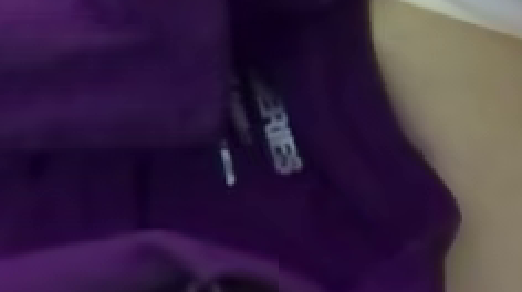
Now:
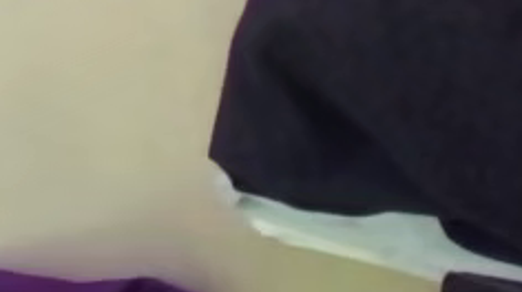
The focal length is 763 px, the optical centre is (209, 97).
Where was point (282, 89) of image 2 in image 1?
out of view
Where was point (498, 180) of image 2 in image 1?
out of view
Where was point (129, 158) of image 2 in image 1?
out of view
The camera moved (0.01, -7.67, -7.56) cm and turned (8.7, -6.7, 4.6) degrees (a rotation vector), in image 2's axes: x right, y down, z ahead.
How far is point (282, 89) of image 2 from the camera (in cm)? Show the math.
In image 1: out of view, so can't triangulate
Depth by eye ≈ 26.6 cm
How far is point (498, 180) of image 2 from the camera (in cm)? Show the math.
In image 1: out of view, so can't triangulate
Depth by eye ≈ 21.8 cm
